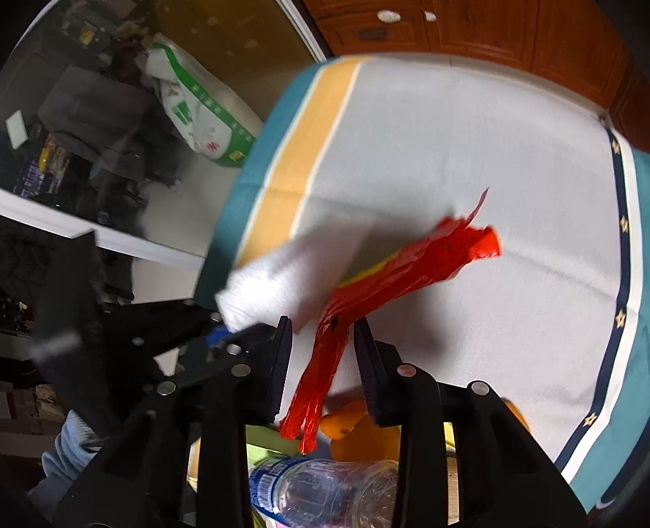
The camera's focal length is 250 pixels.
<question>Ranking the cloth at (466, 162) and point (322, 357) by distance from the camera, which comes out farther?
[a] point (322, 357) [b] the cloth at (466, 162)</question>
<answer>b</answer>
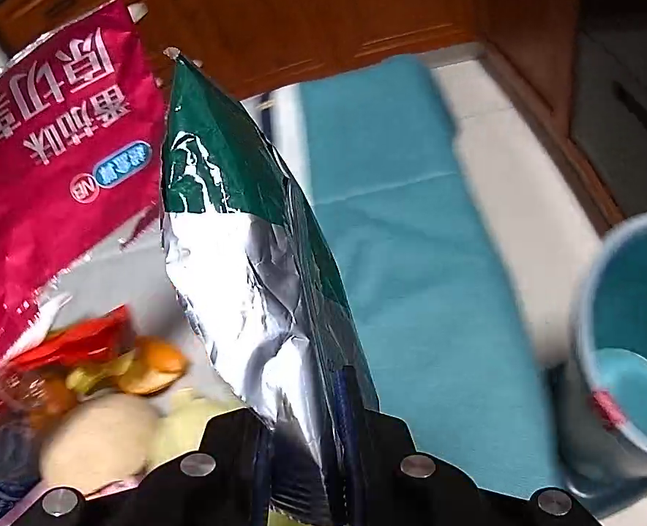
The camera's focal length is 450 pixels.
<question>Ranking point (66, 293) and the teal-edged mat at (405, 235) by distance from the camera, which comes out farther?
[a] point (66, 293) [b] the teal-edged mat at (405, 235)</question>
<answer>a</answer>
